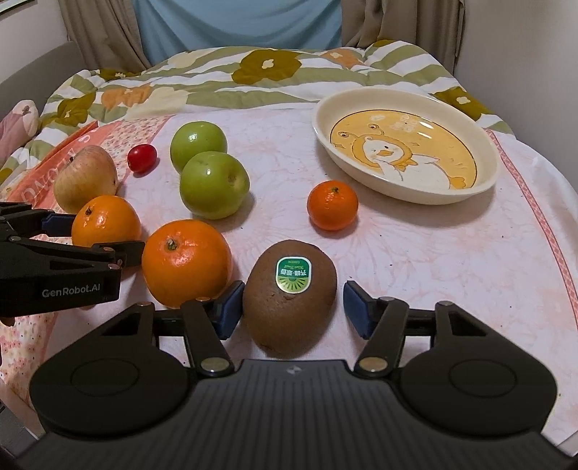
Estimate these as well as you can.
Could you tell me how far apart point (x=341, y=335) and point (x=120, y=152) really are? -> Around 34.0 centimeters.
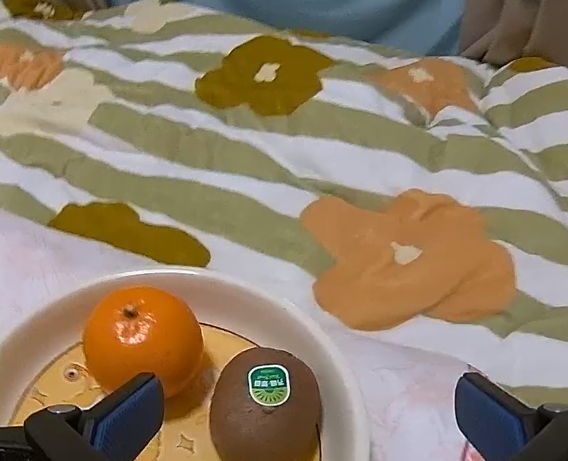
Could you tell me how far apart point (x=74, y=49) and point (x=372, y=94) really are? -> Around 71.2 centimeters.
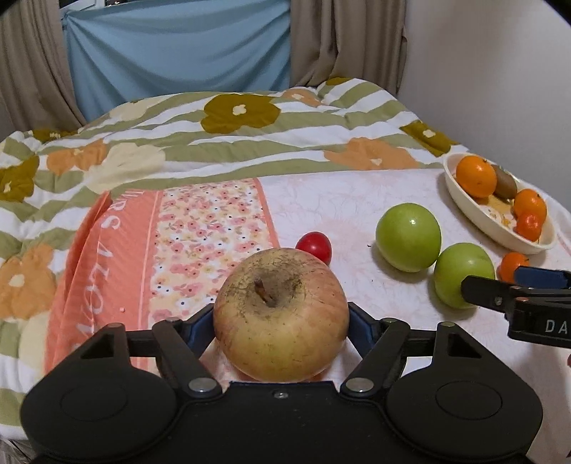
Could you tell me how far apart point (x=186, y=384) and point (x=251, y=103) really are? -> Around 91.9 centimeters.
